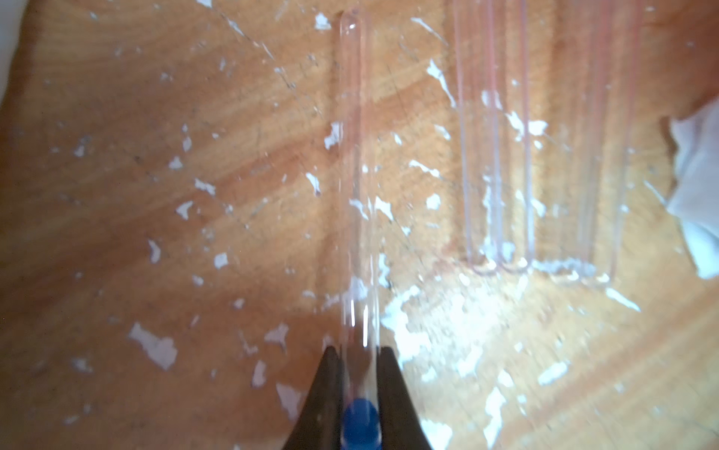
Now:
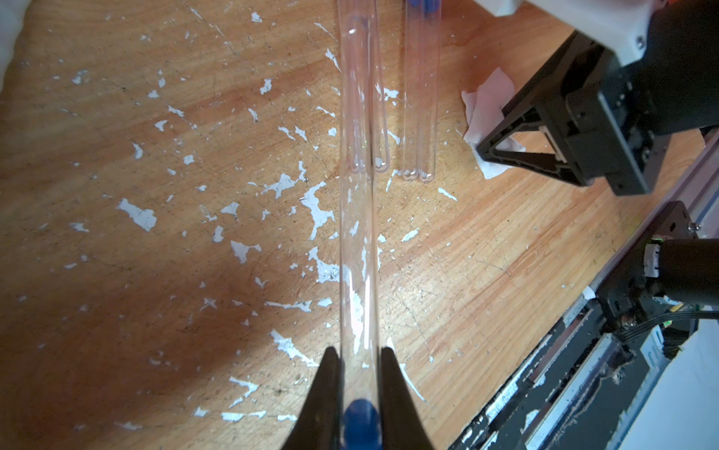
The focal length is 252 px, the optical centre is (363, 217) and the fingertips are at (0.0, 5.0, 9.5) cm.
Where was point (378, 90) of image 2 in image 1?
[513, 124]
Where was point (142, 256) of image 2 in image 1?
[159, 407]
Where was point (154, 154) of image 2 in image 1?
[175, 255]
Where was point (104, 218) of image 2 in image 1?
[111, 351]
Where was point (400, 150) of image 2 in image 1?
[545, 227]
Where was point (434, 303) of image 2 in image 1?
out of view
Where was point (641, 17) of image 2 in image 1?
out of view
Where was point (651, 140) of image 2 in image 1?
out of view
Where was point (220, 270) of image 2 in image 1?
[259, 429]
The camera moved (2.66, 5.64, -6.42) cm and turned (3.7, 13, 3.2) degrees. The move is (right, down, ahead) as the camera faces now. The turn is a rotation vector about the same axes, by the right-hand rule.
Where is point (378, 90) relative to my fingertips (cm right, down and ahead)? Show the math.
Same point in image 1: (513, 124)
Lens distortion: small
With the camera's turn undone = (513, 124) rotated by (-3.7, -13, -3.2) degrees = (437, 144)
Disparity in x = 437 - 378 = 59 px
Pixels from centre = 437 - 363 = 74 px
Depth = (focal length · move right - pixels from centre · move ahead) / disparity = (252 · 2.66 - 74 · (-6.42)) / 59 = (670.32 - (-475.08)) / 59 = 1145.4 / 59 = 19.4 cm
Right of the camera ≈ 1.1 cm
Down from the camera ≈ -9.1 cm
From the fingertips = (right, down, depth) - fingertips = (1.1, -9.1, 19.4) - (0.0, 5.0, 9.5) = (1.1, -14.1, 9.9) cm
Between the fingers? no
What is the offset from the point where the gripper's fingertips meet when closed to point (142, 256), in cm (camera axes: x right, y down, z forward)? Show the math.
Same point in image 1: (159, 407)
Lens distortion: small
With the camera's turn undone = (159, 407) rotated by (-3.7, -13, -3.2) degrees = (37, 508)
Disparity in y = 508 - 256 = 252 px
Pixels from centre = 508 - 217 = 291 px
Depth = (focal length · move down - pixels from centre · move ahead) / disparity = (252 · 5.64 - 291 · (-6.42)) / 252 = (1421.28 - (-1868.22)) / 252 = 3289.5 / 252 = 13.1 cm
Right of the camera = (x - centre x) · depth / focal length = (142 - 363) · 13.1 / 252 = -11.5 cm
Down from the camera = (y - centre y) · depth / focal length = (256 - 217) · 13.1 / 252 = 2.0 cm
From the fingertips = (right, down, depth) - fingertips = (-11.5, 2.0, 13.1) - (0.0, 5.0, 9.5) = (-11.5, -3.0, 3.6) cm
Between the fingers? no
